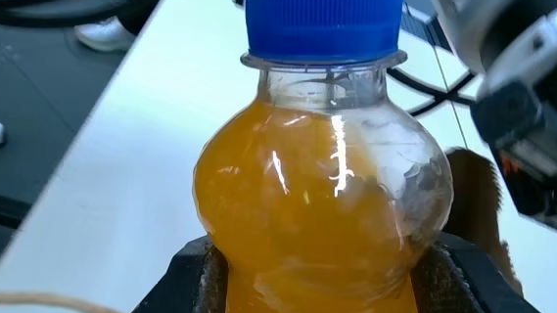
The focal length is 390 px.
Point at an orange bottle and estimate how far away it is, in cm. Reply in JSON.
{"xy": [323, 191], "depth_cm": 7.3}
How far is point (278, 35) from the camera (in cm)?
6.9
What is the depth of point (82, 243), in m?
0.225
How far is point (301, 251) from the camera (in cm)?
7.6
